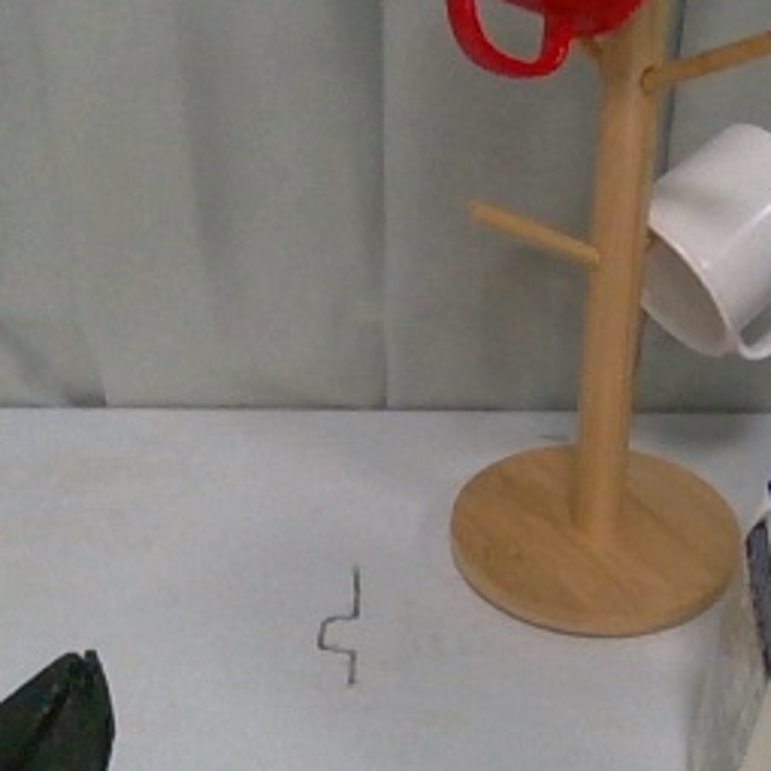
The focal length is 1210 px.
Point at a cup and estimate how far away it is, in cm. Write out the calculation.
Location: (745, 213)
Opposite edges: (693, 350), (770, 134)
Apparent size = sqrt((770 - 693)**2 + (350 - 134)**2) = 229 px
Real size ~ 9.2 cm
Depth = focal length * real size / apparent size = 1210 * 9.2 / 229 = 48.6 cm
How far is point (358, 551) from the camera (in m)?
0.532
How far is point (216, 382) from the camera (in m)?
0.613
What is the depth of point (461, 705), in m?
0.452
